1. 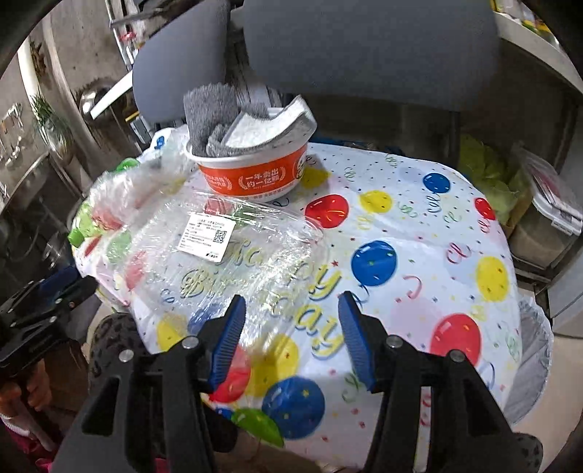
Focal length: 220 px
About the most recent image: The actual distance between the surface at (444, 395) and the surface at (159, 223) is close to 12 in.
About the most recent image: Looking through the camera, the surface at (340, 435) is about 4 in away.
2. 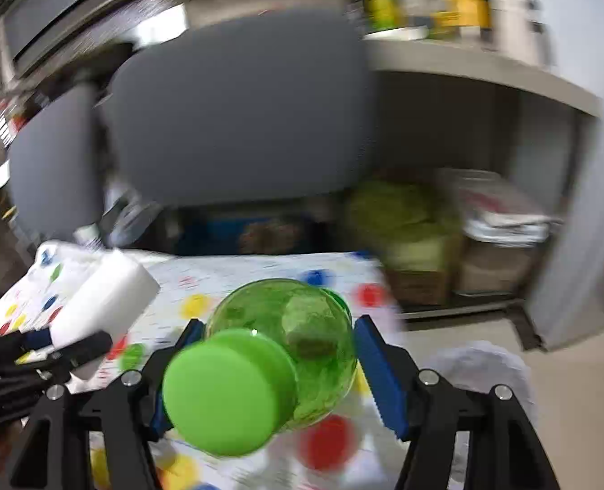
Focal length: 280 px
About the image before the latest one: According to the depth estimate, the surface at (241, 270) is 8 in from the camera.
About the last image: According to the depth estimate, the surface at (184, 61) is 12 in from the camera.
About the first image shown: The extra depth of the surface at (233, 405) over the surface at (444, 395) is 3 in.
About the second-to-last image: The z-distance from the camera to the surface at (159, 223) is 10 in.
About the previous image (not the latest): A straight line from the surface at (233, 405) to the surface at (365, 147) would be 34 in long.
